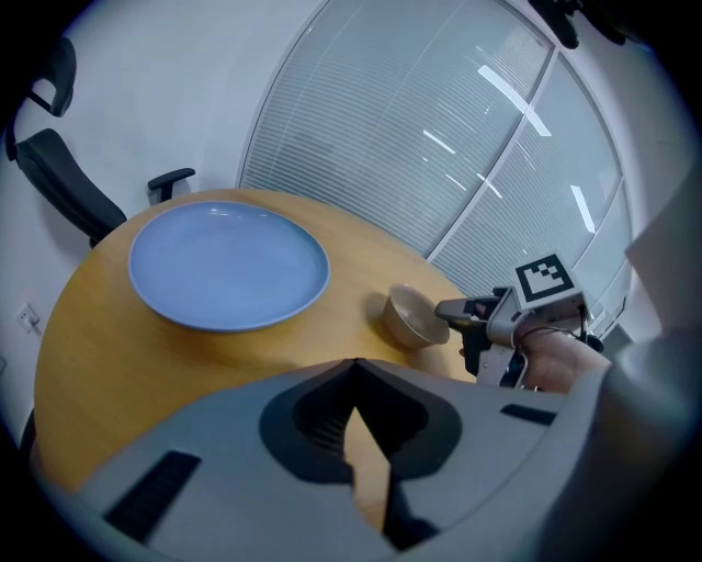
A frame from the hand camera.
quick q: point column 304, row 345 under 0.1 m from the cam? True or false? False
From the camera, how far is point column 280, row 337? Roughly is fine. Maybe 0.16 m.
How far away does point column 205, row 234 sit from the point where this was shot? Roughly is fine. The depth is 0.19 m.
What distance separates point column 411, row 245 from point column 205, row 234? Roughly is fine. 0.79 m
